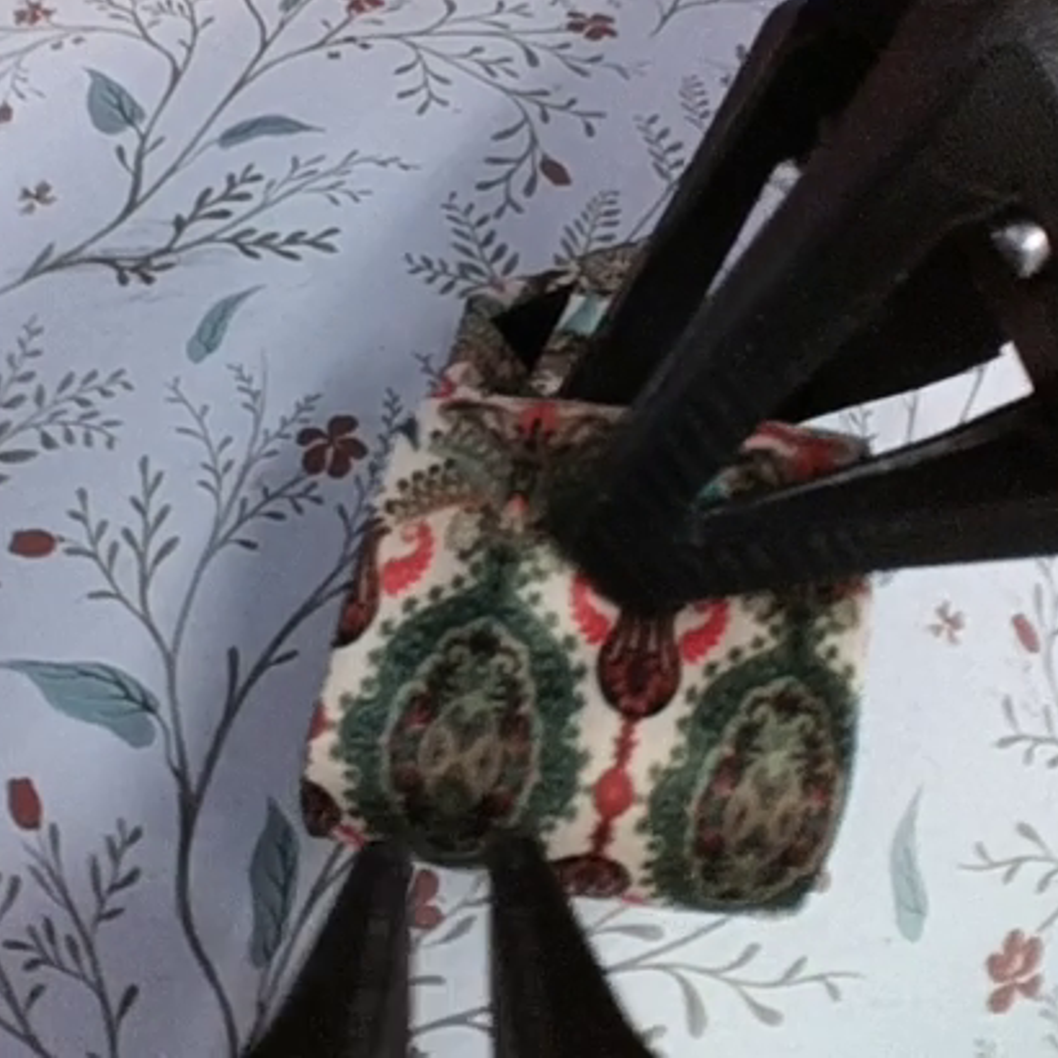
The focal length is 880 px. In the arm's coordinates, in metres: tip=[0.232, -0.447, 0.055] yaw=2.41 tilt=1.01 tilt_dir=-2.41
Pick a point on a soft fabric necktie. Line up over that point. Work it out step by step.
Soft fabric necktie: pixel (672, 749)
Going straight down, the gripper lands at: (443, 874)
Error right in the picture ~ 0.026 m
Error up in the picture ~ 0.013 m
Picture right, in the arm's axes = (cos(yaw), sin(yaw)) = (cos(2.41), sin(2.41)) = (-0.744, 0.668)
Picture up, in the arm's axes = (-sin(yaw), cos(yaw)) = (-0.668, -0.744)
Move = error right * picture right + error up * picture up = 0.026 * (-0.744, 0.668) + 0.013 * (-0.668, -0.744) = (-0.028, 0.008) m
Goal = tip + move = (0.232, -0.447) + (-0.028, 0.008) = (0.204, -0.439) m
Length of the move = sqrt((-0.028)**2 + 0.008**2) = 0.029 m
Lined up before the move (within 0.02 m)? 0.029 >= 0.02, so no
